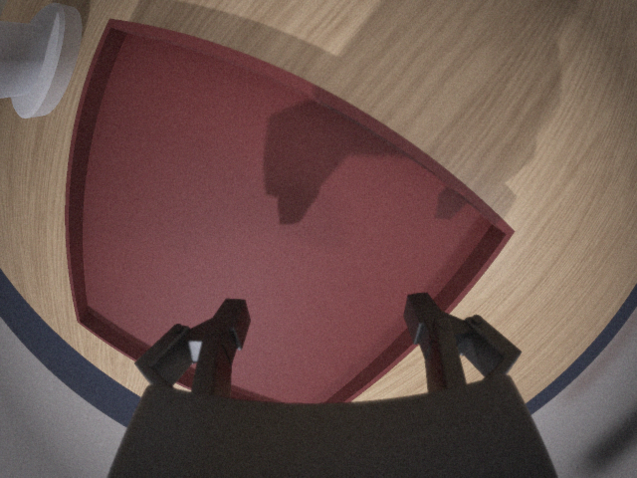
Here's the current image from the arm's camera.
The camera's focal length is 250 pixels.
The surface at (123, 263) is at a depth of 14.3 centimetres.
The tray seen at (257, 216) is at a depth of 12.9 centimetres.
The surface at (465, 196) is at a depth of 10.8 centimetres.
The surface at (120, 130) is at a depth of 10.6 centimetres.
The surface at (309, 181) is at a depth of 12.1 centimetres.
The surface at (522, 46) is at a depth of 8.4 centimetres.
